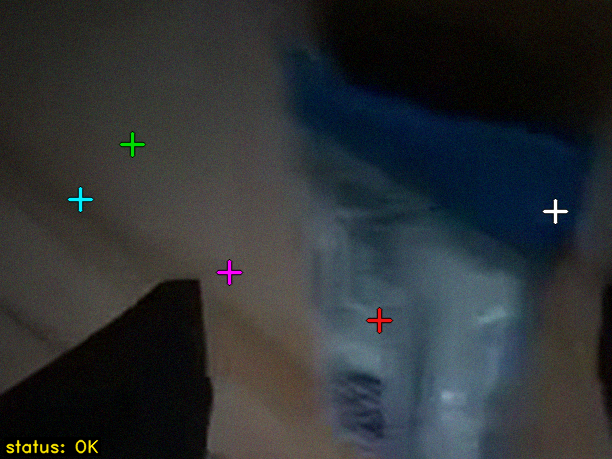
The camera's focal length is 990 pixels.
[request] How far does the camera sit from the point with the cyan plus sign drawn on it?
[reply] 6.4 inches.
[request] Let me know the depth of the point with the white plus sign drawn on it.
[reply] 3.8 inches.
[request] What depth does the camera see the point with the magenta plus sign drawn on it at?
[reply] 6.2 inches.
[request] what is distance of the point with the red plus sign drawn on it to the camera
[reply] 4.8 inches.
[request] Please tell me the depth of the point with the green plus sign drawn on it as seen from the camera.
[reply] 5.5 inches.
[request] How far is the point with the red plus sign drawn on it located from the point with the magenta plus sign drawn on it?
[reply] 1.7 inches.
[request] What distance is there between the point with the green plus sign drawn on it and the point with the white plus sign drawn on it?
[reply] 2.6 inches.
